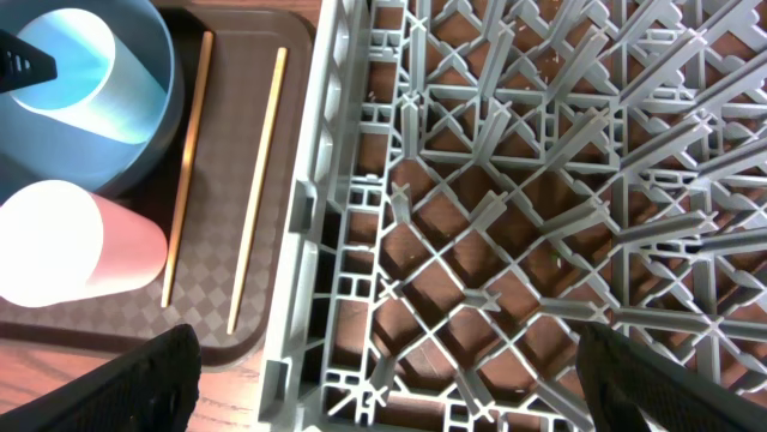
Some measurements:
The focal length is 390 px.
[request] Tell me how much farther the gripper must advance to line up with the light-blue cup located at column 104, row 96. Roughly is fine.
[reply] 191mm.
[request] up/down in my cam frame to face the light-blue cup located at column 104, row 96
[reply] Up.
[request] how much further forward from the gripper tips to the pink cup located at column 84, row 250
Roughly is fine.
[reply] 125mm.
